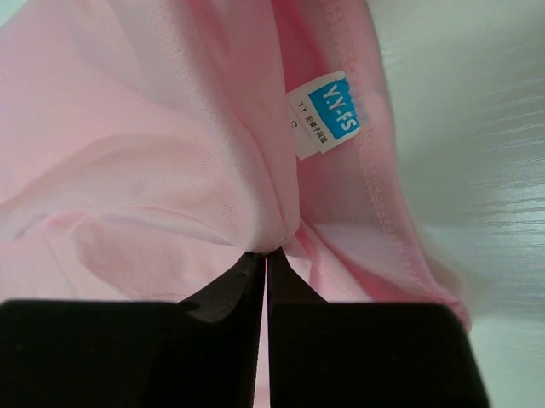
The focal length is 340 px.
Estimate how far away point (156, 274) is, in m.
0.21
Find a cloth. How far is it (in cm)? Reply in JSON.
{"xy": [150, 166], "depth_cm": 17.4}
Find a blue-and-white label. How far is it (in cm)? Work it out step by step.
Pixel: (322, 104)
Edges: (312, 81), (331, 148)
Apparent size = √((331 - 312)² + (148 - 81)²) = 70 px
Real size ≈ 2.6 cm
Depth = focal length × real size / apparent size = 340 × 2.6 / 70 = 12.6 cm
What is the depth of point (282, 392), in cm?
2.9
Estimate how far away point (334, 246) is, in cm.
15.4
